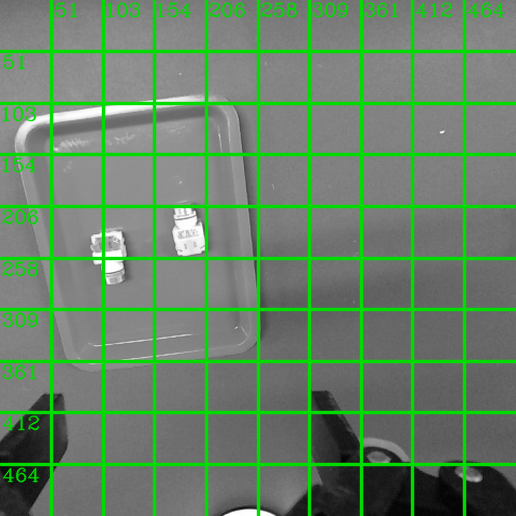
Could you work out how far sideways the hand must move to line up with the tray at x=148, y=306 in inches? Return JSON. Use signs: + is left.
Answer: {"left_in": 3.2}
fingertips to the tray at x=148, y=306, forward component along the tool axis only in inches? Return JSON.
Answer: {"answer_in": 15.9}
